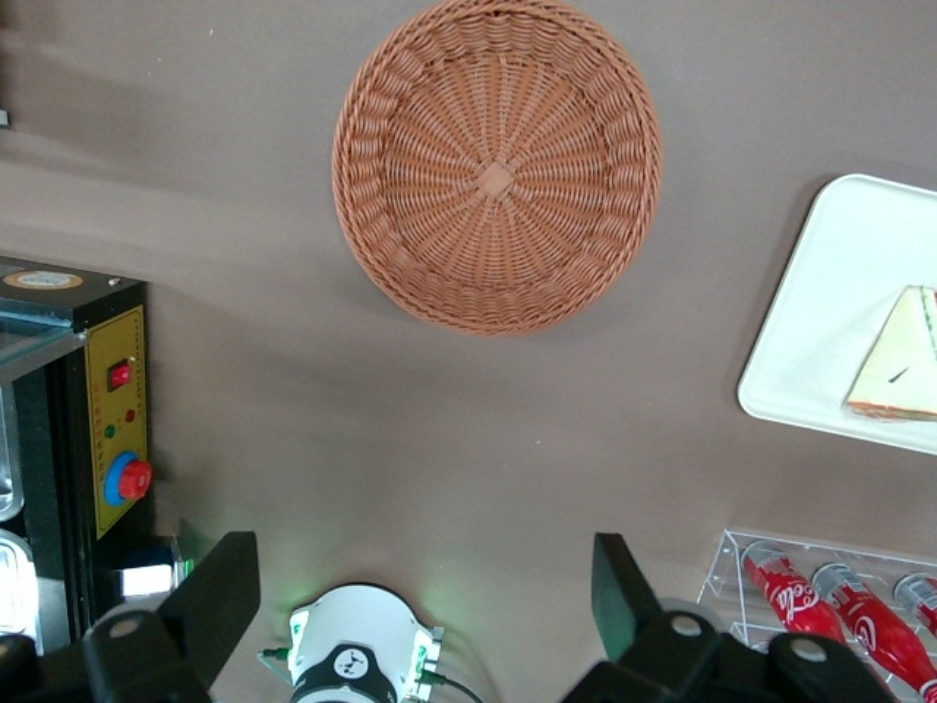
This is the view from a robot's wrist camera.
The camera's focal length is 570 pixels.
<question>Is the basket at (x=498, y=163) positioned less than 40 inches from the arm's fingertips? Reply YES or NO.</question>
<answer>YES</answer>
